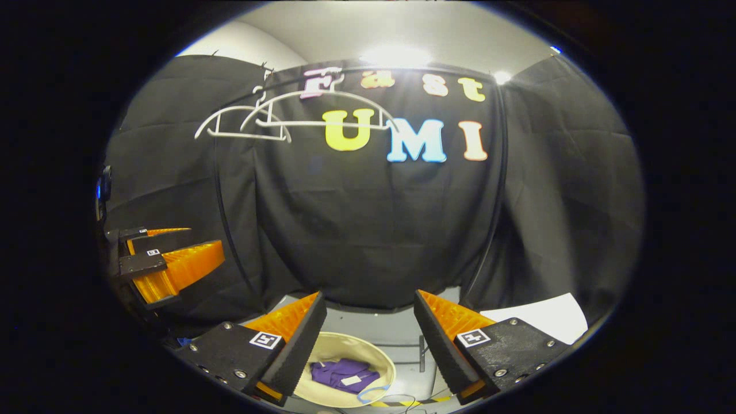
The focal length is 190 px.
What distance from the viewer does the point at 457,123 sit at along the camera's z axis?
37.27 inches

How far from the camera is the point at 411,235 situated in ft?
3.663

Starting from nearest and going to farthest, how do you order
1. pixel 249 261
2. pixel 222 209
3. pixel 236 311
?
pixel 222 209 < pixel 236 311 < pixel 249 261

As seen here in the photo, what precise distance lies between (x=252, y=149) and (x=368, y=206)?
0.925m

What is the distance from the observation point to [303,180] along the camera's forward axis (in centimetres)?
107.3

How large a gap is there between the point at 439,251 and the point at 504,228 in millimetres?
469

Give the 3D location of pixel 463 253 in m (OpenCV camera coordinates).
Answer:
(0.661, 0.342, 1.145)

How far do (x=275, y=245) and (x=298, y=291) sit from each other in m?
0.461

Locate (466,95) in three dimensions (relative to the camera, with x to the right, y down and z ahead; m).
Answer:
(0.668, -0.903, 0.895)

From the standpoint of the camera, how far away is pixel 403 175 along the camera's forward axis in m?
1.042

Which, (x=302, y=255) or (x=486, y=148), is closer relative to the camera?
(x=486, y=148)

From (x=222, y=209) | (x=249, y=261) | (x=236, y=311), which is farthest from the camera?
(x=249, y=261)

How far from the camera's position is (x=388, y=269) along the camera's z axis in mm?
1172

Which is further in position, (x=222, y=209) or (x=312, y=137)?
(x=312, y=137)

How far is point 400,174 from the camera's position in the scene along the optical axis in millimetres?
1041

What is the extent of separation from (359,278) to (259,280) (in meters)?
0.753

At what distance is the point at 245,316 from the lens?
80.6 cm

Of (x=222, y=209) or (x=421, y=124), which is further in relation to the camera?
(x=421, y=124)

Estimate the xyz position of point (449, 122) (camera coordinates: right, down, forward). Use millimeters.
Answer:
(507, -633, 951)

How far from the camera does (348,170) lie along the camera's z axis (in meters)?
1.053

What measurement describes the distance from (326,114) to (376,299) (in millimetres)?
1479

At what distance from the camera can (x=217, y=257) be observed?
0.233m

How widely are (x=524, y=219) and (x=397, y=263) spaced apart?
844 mm
